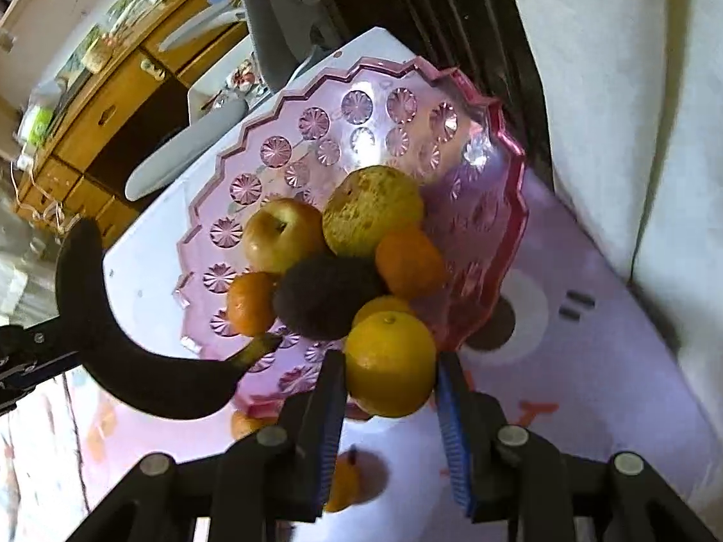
How much jaw opening does the orange at 411,267 require?
A) 0.021 metres
B) 0.037 metres
C) 0.007 metres
D) 0.012 metres
=> B)
Depth estimate for the avocado, please.
A) 0.238 metres
B) 0.127 metres
=> A)
